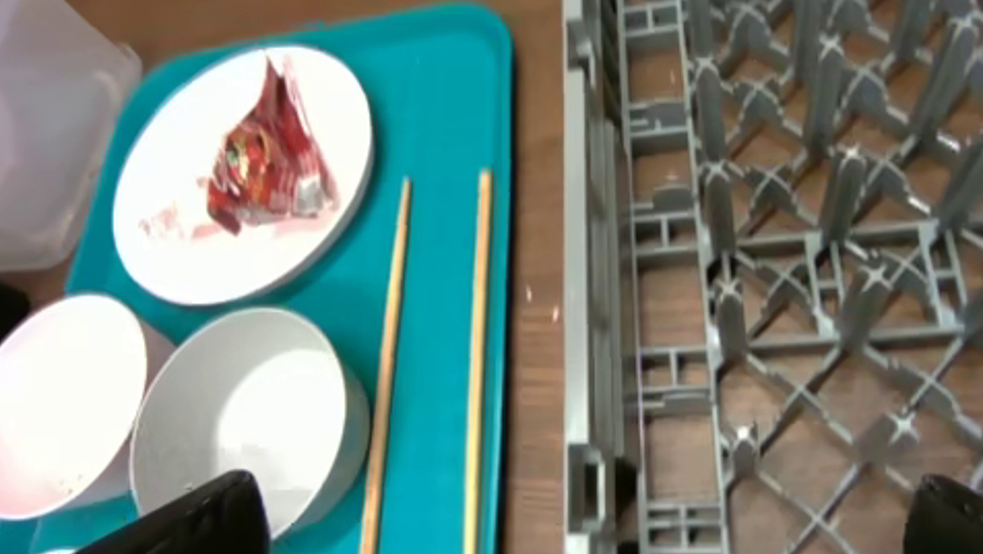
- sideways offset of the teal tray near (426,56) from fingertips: Left 108 mm
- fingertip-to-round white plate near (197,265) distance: 406 mm
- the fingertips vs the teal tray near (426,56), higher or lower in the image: Lower
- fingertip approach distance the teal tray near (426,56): 396 mm
